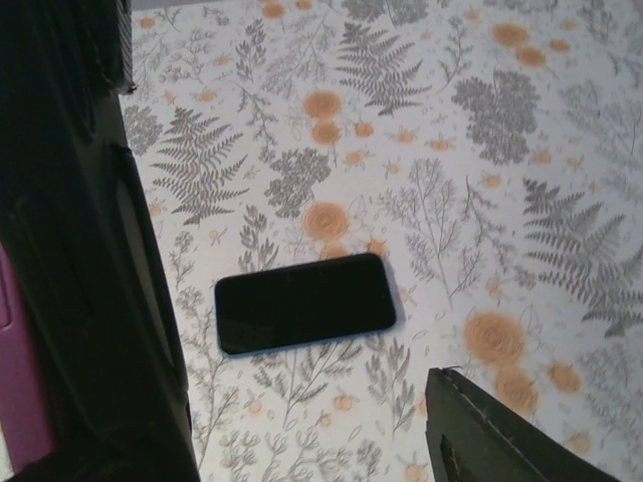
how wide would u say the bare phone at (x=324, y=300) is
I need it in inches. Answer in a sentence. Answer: The real-world width of the bare phone at (x=324, y=300) is close to 2.6 in.
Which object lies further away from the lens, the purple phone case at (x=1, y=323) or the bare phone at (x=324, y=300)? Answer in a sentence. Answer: Measured from the camera, the farther of the purple phone case at (x=1, y=323) and the bare phone at (x=324, y=300) is the bare phone.
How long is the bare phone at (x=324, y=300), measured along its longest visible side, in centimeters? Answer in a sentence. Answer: End to end, the bare phone at (x=324, y=300) spans about 14.5 cm.
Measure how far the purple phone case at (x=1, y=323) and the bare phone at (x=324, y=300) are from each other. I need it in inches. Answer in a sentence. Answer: The direct distance between the purple phone case at (x=1, y=323) and the bare phone at (x=324, y=300) works out to 12.1 in.
